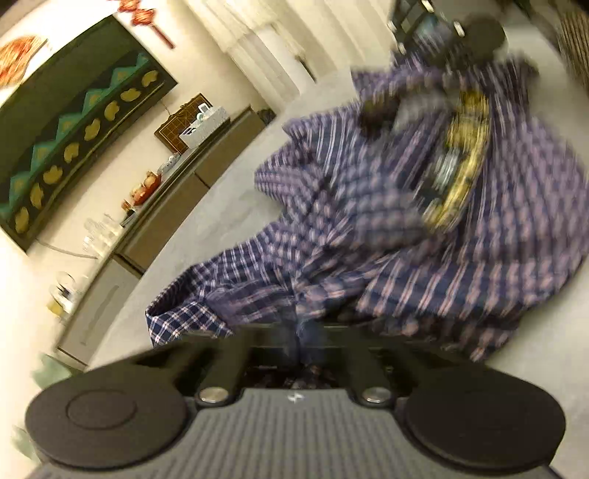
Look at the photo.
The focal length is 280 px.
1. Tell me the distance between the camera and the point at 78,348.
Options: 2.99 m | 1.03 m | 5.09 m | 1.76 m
1.03 m
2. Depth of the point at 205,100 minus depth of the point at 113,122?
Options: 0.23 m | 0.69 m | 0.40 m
0.40 m
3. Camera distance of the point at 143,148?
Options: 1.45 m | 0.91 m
1.45 m
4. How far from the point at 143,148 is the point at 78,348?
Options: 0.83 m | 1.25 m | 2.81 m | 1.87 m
1.25 m
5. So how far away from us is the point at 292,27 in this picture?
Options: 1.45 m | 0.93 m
1.45 m
